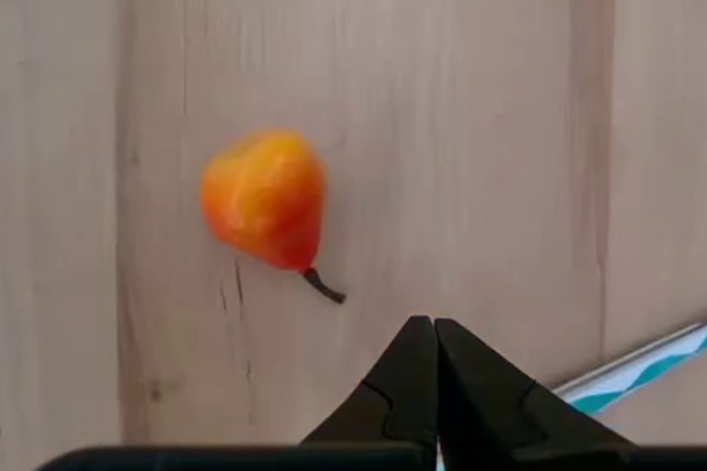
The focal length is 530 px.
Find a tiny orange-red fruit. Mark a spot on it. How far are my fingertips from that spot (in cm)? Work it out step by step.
Where the fingertips would meet: pixel (435, 346), depth ≈ 11.0 cm
Tiny orange-red fruit: pixel (264, 179), depth ≈ 11.6 cm
Ahead = object depth − fingertip depth = 11.6 − 11.0 = 0.6 cm
Right of the fingertips ≈ -3.7 cm
Down from the fingertips ≈ -3.6 cm
Straight-line distance = √(ahead² + right² + down²) = √(0.6² + (-3.7)² + (-3.6)²) = 5.2 cm
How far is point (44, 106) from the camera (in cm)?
13.0
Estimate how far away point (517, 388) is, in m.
0.073
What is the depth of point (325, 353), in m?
0.144
